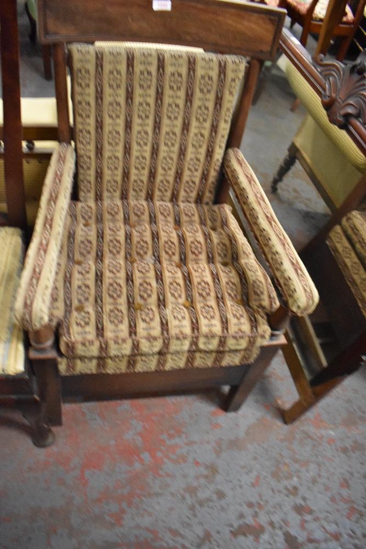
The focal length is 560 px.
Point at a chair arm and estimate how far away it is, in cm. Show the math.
Position in the image: (45, 243)
Edge pixels: (28, 329), (66, 144)
Size in the image = sqrt((66 - 28)^2 + (329 - 144)^2) = 189 px
True size ≈ 43.9 cm
Distance from the camera = focal length * true size / size in the image = 560 * 43.9 / 189 = 130.1 cm
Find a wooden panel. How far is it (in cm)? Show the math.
Position in the image: (146, 382)
Edge pixels: (62, 388), (242, 375)
Size in the image = sqrt((242 - 62)^2 + (388 - 375)^2) = 180 px
True size ≈ 50.1 cm
Distance from the camera = focal length * true size / size in the image = 560 * 50.1 / 180 = 155.9 cm
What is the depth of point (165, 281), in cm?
148.9
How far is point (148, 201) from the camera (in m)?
1.715
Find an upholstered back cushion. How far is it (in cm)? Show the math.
Position in the image: (151, 120)
Edge pixels: (75, 136), (234, 102)
Size in the image = sqrt((234 - 75)^2 + (136 - 102)^2) = 163 px
True size ≈ 44.7 cm
Distance from the camera = focal length * true size / size in the image = 560 * 44.7 / 163 = 153.6 cm
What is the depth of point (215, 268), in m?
1.554
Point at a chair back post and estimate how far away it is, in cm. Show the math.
Position in the image: (240, 120)
Edge pixels: (219, 202), (255, 59)
Size in the image = sqrt((255 - 219)^2 + (202 - 59)^2) = 147 px
True size ≈ 42.7 cm
Distance from the camera = focal length * true size / size in the image = 560 * 42.7 / 147 = 162.7 cm
